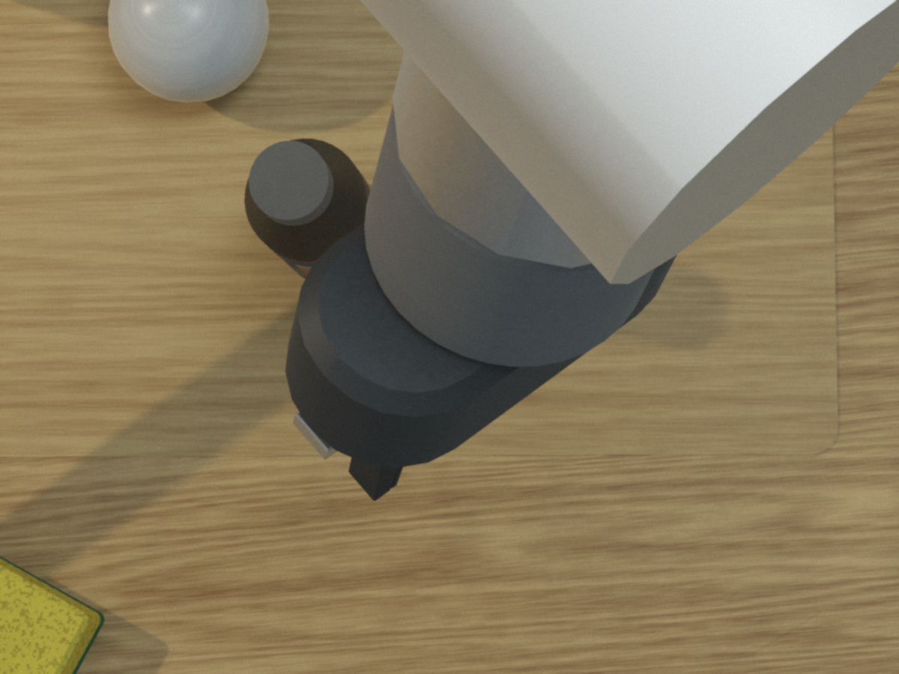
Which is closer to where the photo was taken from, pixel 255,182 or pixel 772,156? Pixel 772,156
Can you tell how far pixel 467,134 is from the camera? Approx. 46.1 centimetres
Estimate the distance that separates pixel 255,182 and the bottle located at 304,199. Approx. 2.0 centimetres
